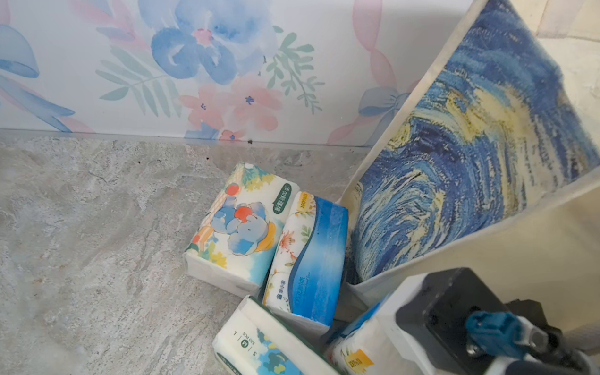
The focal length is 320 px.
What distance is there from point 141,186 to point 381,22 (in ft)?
1.195

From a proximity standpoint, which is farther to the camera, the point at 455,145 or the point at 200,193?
the point at 200,193

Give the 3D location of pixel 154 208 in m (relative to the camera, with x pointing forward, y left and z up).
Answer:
(0.405, 0.190, -0.028)

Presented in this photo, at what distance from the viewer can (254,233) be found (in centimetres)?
35.1

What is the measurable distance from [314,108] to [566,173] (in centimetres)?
36.6

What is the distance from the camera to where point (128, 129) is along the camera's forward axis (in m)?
0.474

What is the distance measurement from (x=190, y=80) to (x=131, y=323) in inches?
11.61

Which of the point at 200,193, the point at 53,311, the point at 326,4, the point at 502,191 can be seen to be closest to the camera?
the point at 502,191

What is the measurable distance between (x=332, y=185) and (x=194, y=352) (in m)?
0.290

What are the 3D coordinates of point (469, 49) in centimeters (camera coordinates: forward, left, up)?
(24.9, -12.2, 9.2)

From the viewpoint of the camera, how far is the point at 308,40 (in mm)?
425

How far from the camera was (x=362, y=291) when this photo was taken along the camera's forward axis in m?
0.320

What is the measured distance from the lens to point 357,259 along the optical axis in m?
0.352

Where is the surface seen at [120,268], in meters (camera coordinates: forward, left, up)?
(0.353, 0.211, -0.089)

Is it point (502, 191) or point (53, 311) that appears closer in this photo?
point (502, 191)

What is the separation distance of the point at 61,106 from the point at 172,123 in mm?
142

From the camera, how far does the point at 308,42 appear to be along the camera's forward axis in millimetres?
427

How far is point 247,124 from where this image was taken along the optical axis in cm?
50.3

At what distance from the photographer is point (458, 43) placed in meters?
0.260

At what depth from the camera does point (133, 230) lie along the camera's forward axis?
0.382 m

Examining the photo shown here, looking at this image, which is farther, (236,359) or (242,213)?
(242,213)

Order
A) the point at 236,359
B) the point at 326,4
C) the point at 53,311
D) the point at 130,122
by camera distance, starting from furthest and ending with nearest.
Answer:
the point at 130,122 → the point at 326,4 → the point at 53,311 → the point at 236,359
